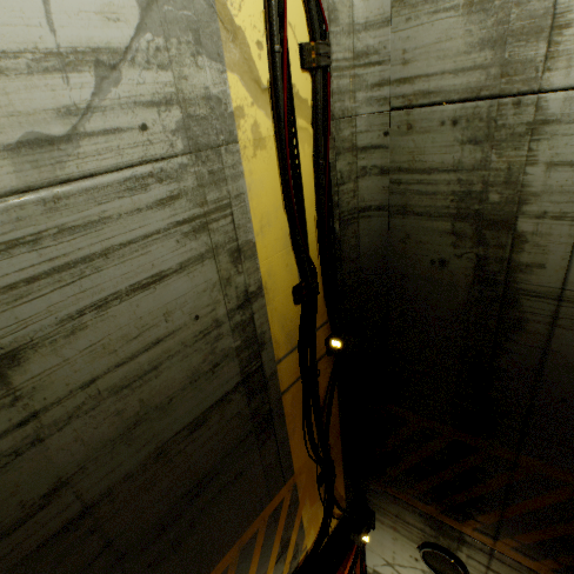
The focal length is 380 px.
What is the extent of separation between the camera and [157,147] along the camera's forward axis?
2502 millimetres

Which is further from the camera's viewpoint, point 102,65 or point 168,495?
point 168,495

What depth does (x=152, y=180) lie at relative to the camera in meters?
2.51

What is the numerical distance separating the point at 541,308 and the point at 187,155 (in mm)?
3596

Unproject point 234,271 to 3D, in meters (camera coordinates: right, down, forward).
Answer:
(-0.45, -0.12, 3.23)

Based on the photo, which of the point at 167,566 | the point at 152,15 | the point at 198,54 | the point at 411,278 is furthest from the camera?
the point at 411,278

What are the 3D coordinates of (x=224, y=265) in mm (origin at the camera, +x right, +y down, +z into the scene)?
(-525, -164, 3122)

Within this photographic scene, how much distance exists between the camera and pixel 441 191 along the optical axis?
3985mm

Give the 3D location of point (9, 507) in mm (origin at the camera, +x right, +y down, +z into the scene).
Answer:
(-1651, 1317, 2082)

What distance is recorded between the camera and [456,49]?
3.47 m

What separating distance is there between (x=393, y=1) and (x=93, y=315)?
12.2 ft

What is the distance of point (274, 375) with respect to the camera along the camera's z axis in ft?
12.9

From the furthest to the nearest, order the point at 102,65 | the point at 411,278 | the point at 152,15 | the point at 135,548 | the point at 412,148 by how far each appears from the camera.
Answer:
the point at 411,278, the point at 412,148, the point at 135,548, the point at 152,15, the point at 102,65

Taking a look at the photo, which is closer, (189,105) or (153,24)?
(153,24)

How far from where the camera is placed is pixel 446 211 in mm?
4030

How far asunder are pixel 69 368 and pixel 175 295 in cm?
86

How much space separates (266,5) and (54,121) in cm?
188

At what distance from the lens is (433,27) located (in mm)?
3522

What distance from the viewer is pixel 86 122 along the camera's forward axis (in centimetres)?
215

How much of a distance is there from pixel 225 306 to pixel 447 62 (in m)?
2.90

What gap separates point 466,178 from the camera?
12.5ft

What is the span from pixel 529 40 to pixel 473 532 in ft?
20.5

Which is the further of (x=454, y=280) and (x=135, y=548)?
(x=454, y=280)
